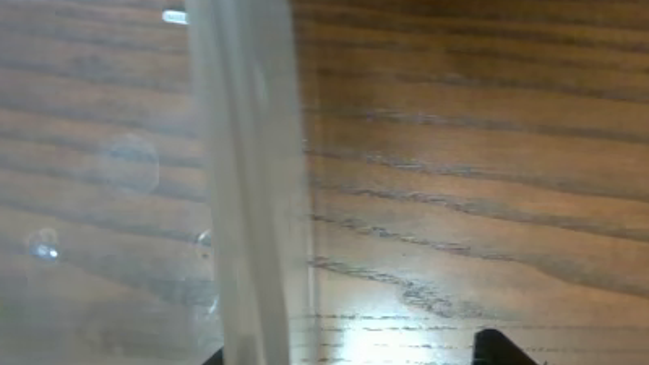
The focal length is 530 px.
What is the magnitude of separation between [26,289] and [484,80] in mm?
167

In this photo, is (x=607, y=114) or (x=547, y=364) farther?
(x=547, y=364)

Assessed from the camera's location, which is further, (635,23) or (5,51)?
(5,51)

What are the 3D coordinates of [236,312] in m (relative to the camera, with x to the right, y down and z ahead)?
(-0.029, 0.043, 0.178)

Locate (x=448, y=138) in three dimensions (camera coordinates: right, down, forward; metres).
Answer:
(0.038, -0.013, 0.157)

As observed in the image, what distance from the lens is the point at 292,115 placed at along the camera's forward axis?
0.161m

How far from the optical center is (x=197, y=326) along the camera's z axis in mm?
182

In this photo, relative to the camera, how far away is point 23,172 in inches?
6.96

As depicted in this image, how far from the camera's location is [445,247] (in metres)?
0.165

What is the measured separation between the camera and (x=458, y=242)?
0.164 metres

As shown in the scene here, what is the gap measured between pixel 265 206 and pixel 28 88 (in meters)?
0.082

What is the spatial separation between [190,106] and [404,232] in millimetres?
77

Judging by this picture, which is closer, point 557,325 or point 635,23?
point 635,23

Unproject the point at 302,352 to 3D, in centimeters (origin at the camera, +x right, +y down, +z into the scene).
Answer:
(-0.7, 5.8, 17.9)

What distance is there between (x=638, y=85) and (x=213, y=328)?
154 mm

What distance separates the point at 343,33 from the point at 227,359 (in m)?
0.104

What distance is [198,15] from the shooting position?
0.515 ft

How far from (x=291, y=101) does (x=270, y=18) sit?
2.5 centimetres

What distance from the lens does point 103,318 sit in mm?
186

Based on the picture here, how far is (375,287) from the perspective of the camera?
17.1 cm

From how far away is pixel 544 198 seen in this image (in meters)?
0.157
